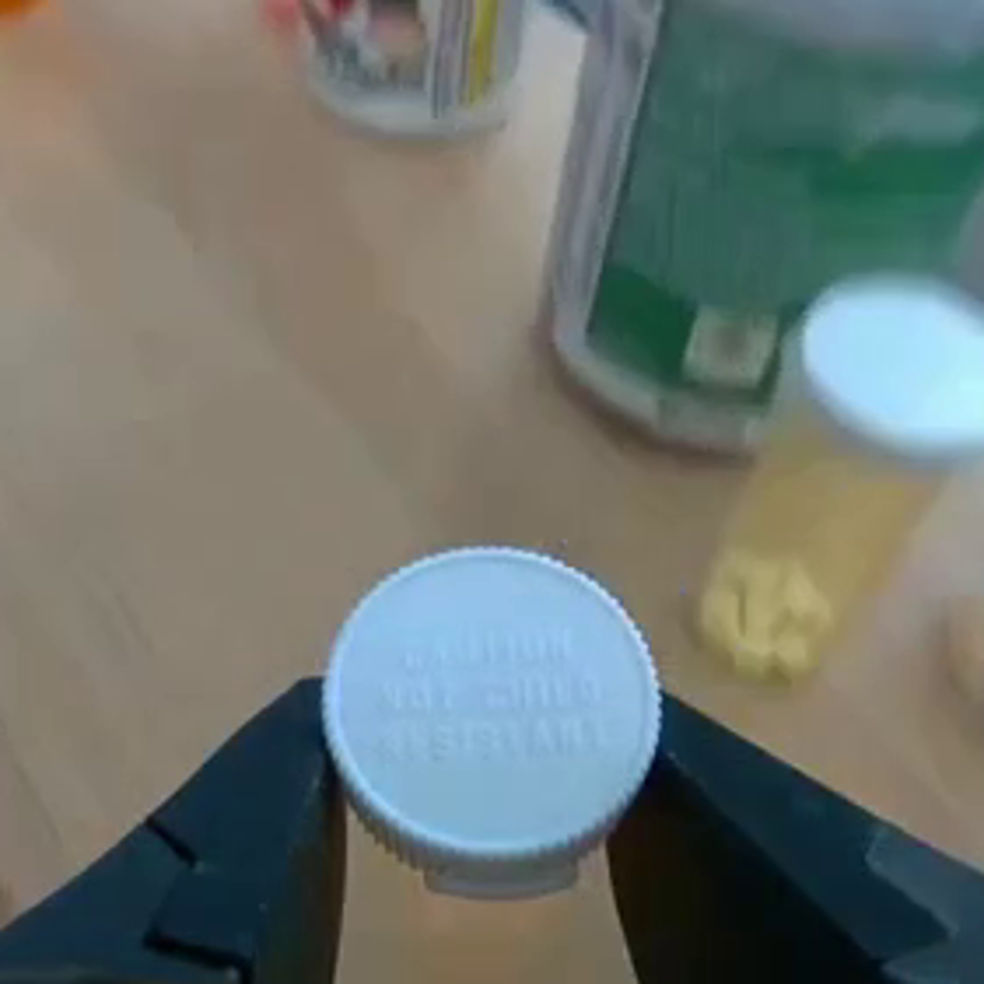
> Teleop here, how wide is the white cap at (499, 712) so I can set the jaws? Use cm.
2.6cm
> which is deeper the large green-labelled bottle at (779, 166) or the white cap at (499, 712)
The large green-labelled bottle
